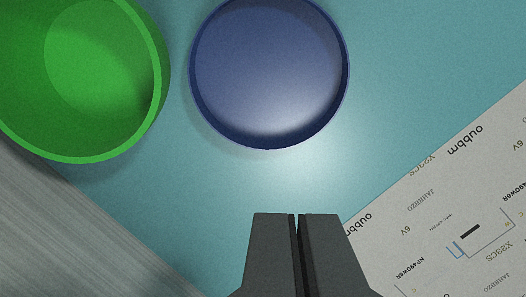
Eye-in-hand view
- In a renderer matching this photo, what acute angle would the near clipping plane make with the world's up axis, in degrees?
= 72
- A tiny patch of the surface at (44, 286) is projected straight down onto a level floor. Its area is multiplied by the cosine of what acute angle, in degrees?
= 90
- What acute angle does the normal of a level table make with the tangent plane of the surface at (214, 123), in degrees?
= 2
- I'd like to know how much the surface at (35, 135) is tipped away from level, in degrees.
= 88
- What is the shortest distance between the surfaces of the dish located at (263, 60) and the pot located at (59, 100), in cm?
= 1.0
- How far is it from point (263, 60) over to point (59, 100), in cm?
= 13.7
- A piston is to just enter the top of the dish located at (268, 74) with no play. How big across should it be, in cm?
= 9.7
